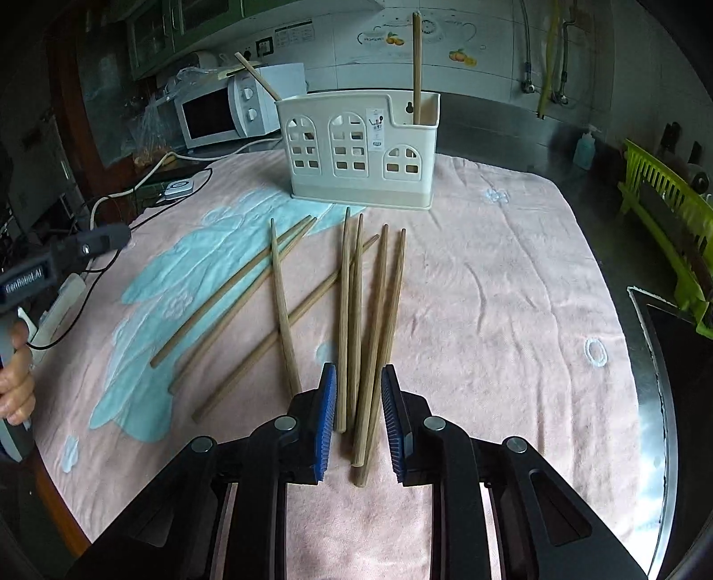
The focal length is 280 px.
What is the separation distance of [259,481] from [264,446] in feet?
0.043

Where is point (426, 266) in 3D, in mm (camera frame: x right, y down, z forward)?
(66, -35, 248)

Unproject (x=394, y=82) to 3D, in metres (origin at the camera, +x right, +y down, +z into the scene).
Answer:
(0.143, -0.820, 0.769)

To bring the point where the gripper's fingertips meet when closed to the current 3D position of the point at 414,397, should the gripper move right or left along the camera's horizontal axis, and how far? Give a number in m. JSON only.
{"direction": "right", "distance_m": 0.021}

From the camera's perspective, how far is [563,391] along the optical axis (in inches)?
6.01

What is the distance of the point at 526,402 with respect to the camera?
154 mm

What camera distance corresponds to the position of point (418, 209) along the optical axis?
318mm

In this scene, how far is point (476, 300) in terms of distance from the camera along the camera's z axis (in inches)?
8.51

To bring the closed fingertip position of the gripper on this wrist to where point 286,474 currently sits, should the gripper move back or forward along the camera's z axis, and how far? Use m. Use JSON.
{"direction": "back", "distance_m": 0.064}

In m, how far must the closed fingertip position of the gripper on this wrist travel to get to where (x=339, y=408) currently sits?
0.046

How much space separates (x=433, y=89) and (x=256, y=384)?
1.069 meters

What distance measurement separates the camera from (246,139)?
76.0 cm

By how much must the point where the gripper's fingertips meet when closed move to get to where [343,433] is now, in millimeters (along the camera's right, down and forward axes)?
(-9, 43, 26)

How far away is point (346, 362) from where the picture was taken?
0.185 meters

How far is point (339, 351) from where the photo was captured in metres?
0.188

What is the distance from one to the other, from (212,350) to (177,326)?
0.190 ft

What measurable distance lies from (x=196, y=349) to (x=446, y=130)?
929 millimetres

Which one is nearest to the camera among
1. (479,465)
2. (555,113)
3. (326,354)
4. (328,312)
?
(479,465)

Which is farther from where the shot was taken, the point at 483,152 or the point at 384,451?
the point at 483,152

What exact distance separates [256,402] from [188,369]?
0.070 m

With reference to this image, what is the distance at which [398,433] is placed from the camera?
0.254ft

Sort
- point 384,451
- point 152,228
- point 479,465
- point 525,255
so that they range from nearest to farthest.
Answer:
point 479,465 < point 384,451 < point 525,255 < point 152,228

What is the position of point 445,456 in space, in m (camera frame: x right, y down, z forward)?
(0.024, 0.041, 0.063)

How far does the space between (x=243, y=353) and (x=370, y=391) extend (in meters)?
0.104

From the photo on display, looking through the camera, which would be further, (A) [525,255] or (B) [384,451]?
(A) [525,255]

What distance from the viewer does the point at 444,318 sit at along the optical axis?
207 millimetres

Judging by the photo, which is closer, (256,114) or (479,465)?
(479,465)
